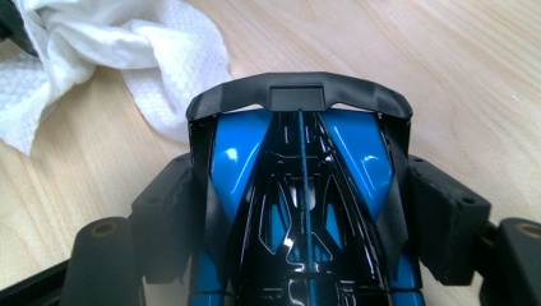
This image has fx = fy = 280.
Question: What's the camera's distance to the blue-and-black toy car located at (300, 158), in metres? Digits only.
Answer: 0.073

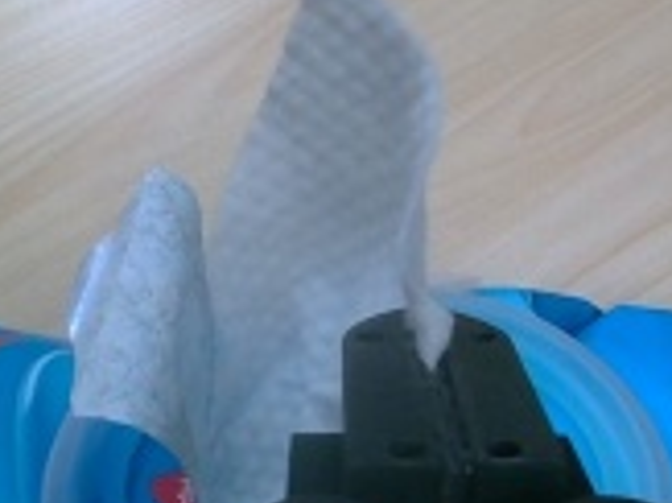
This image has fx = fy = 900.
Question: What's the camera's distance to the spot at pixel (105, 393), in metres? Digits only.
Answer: 0.113

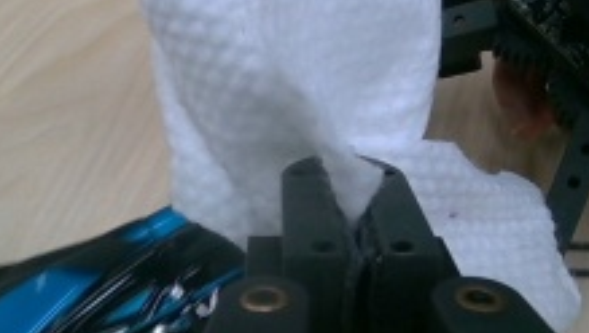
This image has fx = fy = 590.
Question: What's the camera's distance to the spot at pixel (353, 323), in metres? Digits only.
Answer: 0.082

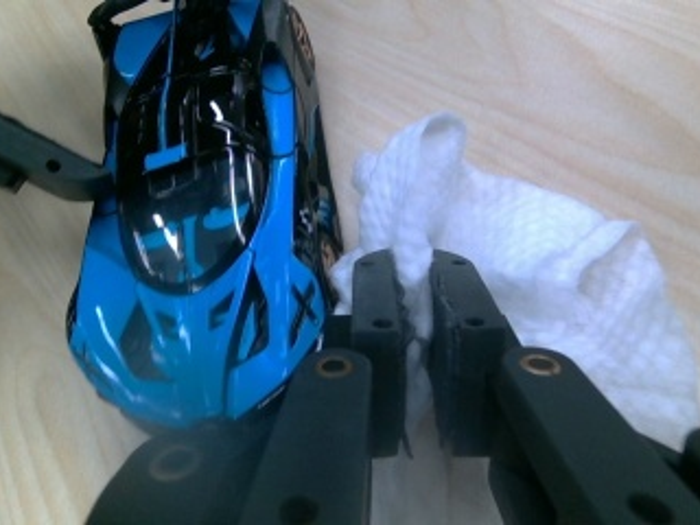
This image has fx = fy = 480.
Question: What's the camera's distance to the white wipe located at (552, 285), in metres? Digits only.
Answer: 0.091

